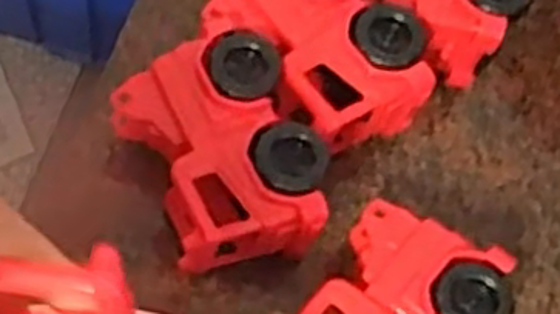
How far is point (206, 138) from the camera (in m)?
0.634
